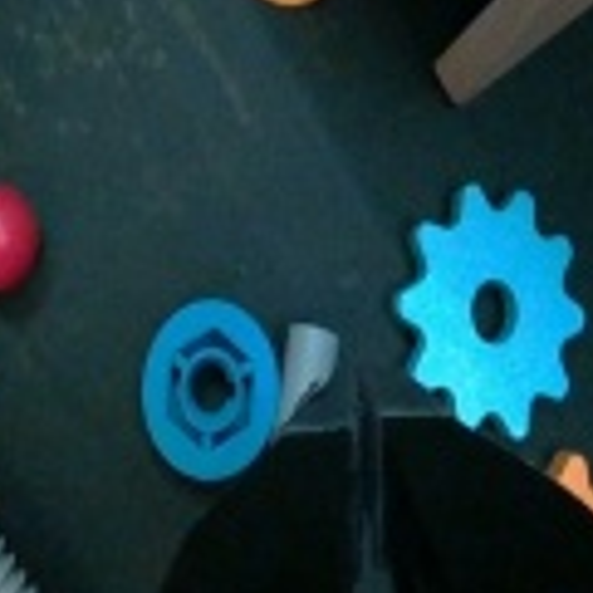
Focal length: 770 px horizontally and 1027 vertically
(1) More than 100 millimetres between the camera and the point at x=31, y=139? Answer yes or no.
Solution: Yes
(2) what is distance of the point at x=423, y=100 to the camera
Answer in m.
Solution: Around 0.215 metres
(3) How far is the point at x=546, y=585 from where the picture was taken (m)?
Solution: Around 0.075 metres
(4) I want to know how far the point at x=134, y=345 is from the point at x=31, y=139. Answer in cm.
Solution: Around 4.8 centimetres
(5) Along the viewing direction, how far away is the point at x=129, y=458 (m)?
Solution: Around 0.201 metres
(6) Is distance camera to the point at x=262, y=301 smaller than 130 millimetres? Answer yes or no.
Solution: No
